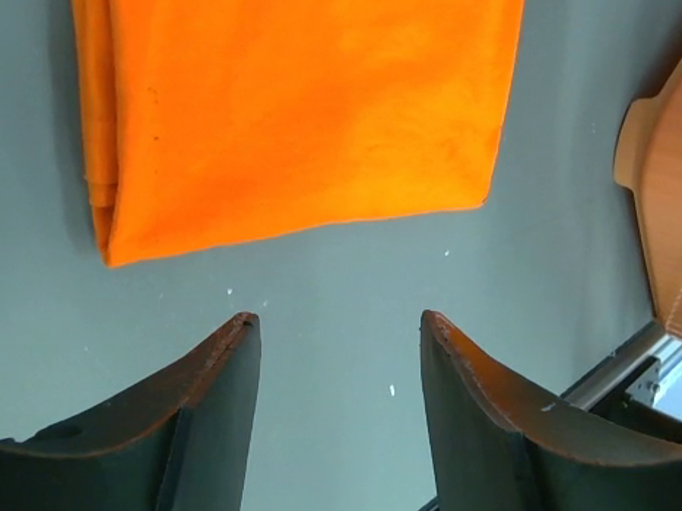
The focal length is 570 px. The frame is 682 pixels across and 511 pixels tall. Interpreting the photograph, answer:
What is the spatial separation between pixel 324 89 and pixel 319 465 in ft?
0.693

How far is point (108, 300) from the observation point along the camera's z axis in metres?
0.216

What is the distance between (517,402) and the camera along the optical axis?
8.7 cm

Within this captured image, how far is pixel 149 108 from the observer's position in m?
0.186

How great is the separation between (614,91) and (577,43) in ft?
0.233

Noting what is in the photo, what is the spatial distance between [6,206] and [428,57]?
0.180 meters

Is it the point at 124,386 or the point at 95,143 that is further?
the point at 124,386

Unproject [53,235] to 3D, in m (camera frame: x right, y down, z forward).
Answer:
(-0.100, -0.007, 0.197)

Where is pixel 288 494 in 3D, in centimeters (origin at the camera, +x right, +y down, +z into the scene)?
(-2.9, 13.2, 31.6)

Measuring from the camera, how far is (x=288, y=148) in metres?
0.221

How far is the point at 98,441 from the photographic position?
67 mm

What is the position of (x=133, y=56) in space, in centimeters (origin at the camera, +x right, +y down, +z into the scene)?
(-6.5, -6.2, 17.6)

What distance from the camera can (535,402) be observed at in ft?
0.287

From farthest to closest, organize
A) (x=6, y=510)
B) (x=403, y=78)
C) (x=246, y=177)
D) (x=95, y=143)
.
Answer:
(x=403, y=78)
(x=246, y=177)
(x=95, y=143)
(x=6, y=510)

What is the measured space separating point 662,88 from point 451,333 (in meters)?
0.407

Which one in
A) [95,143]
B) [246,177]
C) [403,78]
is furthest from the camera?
[403,78]

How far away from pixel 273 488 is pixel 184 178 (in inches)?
7.35

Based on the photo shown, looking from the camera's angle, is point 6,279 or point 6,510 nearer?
point 6,510

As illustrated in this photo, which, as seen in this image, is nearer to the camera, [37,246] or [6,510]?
[6,510]

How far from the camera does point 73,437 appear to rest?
6.9 cm

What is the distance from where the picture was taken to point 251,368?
134 mm

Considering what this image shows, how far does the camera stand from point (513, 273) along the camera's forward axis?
0.403m

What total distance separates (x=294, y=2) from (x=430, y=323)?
5.34 inches
